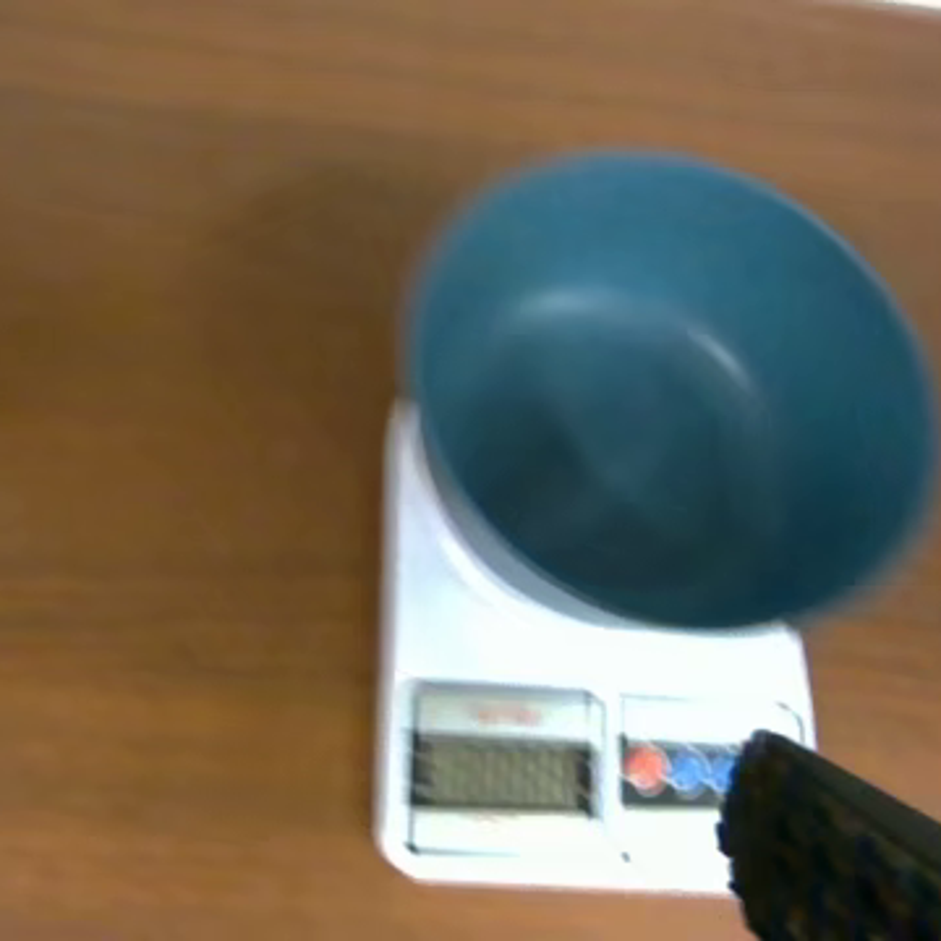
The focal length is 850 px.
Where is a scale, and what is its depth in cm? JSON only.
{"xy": [565, 714], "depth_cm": 29.6}
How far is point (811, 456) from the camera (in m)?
0.300
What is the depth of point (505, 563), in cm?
25.0
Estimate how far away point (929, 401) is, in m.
0.264
